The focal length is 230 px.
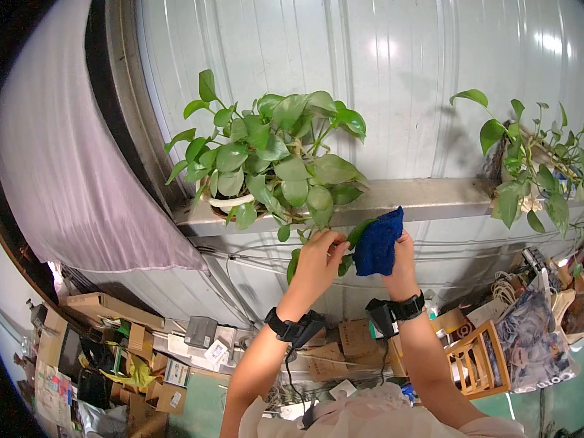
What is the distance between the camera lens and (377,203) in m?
0.412

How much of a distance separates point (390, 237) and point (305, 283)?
14.4cm

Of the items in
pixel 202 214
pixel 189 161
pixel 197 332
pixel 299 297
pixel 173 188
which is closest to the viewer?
pixel 189 161

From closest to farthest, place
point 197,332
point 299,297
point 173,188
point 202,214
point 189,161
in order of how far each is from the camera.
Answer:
1. point 189,161
2. point 299,297
3. point 202,214
4. point 173,188
5. point 197,332

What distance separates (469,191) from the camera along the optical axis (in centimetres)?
39.3

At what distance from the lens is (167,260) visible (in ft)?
1.800

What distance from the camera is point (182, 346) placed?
1072 mm

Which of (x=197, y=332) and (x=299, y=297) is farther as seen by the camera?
(x=197, y=332)

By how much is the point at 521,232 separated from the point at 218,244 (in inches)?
46.65

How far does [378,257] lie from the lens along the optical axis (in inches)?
12.69

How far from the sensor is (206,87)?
19.0 centimetres

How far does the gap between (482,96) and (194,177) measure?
0.471 m

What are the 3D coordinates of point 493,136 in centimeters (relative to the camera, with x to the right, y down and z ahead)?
(30.5, -13.3, 22.3)

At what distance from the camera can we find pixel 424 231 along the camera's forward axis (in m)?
0.582

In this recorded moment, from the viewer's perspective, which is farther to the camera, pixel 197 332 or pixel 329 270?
pixel 197 332

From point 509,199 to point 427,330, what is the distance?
25.6 cm

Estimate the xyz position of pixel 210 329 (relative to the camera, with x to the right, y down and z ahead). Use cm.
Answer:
(-46.4, 59.9, 107.7)

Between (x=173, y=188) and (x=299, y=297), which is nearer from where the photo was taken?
(x=299, y=297)

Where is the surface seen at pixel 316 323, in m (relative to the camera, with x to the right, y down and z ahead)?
(0.037, 0.173, 0.344)

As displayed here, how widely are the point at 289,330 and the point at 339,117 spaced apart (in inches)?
12.27

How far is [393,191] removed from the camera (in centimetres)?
43.2

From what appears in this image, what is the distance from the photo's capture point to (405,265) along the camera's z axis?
30.8cm

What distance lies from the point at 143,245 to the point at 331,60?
631mm
